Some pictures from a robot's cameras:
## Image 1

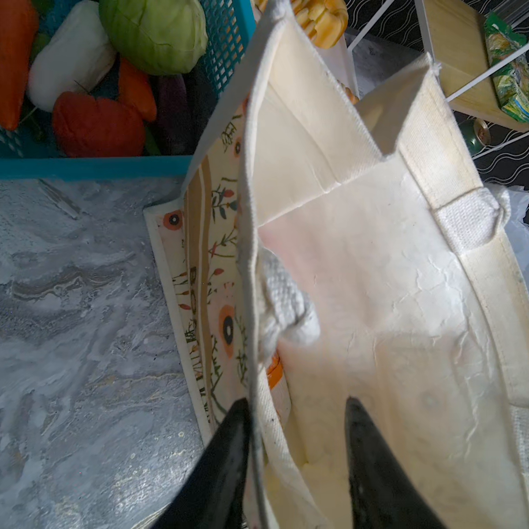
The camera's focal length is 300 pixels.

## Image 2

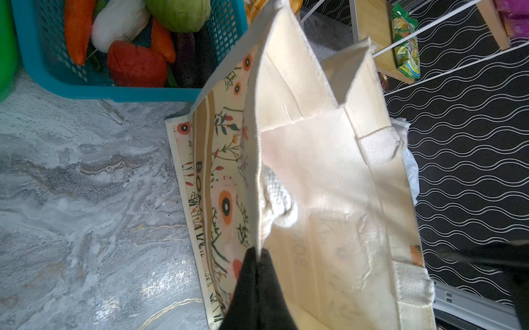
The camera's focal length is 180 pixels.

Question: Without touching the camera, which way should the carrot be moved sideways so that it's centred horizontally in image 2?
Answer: right

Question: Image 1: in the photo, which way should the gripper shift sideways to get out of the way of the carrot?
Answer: right

